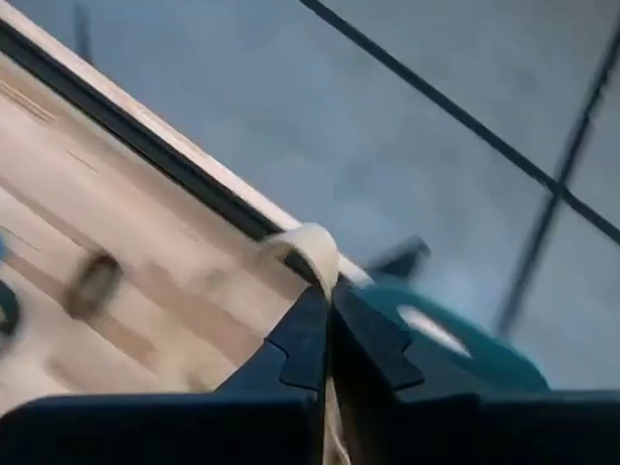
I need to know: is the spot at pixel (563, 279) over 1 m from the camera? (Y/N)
Y
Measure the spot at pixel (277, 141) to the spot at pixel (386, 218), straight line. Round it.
Best guess: 0.5 m.
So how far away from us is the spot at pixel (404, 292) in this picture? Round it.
About 0.3 m.
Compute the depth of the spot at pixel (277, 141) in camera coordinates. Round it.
About 1.5 m.
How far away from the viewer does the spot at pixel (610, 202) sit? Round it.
Roughly 1.9 m from the viewpoint.
